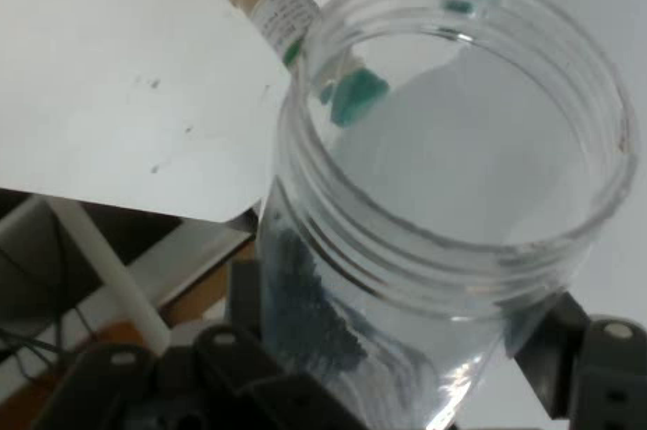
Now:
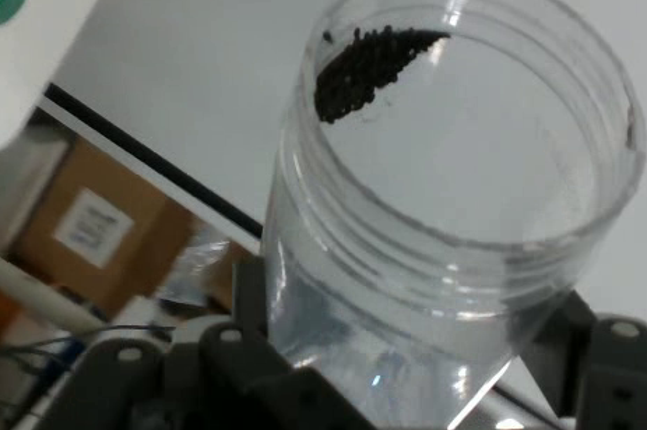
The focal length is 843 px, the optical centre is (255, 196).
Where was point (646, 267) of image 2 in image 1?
out of view
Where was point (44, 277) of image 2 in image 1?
hidden
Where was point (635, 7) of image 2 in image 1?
out of view
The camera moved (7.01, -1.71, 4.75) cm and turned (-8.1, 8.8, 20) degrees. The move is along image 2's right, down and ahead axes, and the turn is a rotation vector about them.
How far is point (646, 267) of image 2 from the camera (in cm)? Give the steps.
Same point in image 1: out of view, so can't triangulate
Depth by eye ≈ 105.5 cm
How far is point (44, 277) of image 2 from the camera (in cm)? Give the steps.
Same point in image 1: hidden, so can't triangulate
Depth by eye ≈ 140.5 cm
